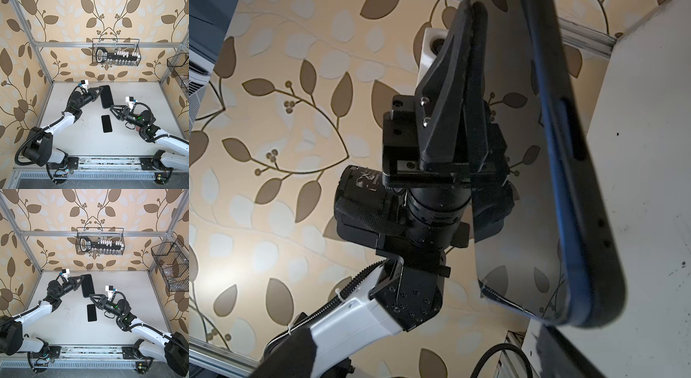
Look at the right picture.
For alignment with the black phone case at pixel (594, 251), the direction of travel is right.
